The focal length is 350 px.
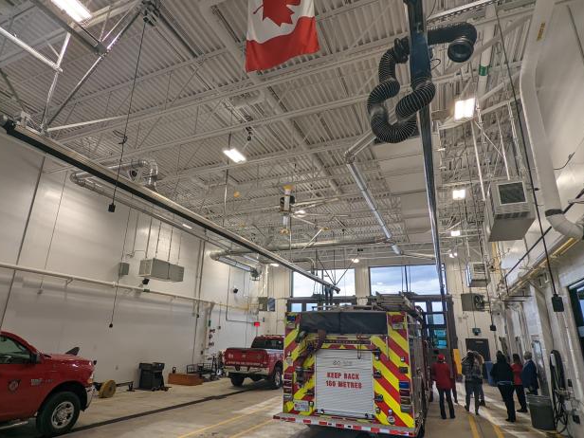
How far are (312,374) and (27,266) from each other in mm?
7791

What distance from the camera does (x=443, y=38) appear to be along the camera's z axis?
12.2 ft

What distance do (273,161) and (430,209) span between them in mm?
4411

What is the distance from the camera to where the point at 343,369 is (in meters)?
5.58

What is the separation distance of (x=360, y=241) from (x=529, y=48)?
32.5 ft

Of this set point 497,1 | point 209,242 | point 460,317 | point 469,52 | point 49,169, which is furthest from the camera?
point 460,317

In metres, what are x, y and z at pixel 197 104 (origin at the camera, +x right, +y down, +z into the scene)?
(-1.91, -2.30, 6.98)

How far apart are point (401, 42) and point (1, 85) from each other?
8540 mm

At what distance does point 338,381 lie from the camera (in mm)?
5577

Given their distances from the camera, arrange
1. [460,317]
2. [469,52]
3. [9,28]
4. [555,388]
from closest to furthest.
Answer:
[469,52]
[9,28]
[555,388]
[460,317]

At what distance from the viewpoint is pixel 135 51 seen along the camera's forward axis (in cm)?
639

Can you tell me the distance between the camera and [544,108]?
6363mm

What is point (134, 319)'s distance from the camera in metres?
11.8

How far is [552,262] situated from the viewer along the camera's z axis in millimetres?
6629

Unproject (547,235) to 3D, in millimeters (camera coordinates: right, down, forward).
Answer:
(4190, 273, 5907)

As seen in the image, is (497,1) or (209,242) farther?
(209,242)

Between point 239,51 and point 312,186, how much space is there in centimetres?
672

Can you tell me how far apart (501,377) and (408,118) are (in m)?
7.95

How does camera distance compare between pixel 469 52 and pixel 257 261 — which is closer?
pixel 469 52

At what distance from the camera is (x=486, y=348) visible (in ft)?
57.6

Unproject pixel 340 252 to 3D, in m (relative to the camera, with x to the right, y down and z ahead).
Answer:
(2.81, 1.96, 20.49)

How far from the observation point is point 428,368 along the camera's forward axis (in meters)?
8.57

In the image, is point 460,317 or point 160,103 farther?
point 460,317
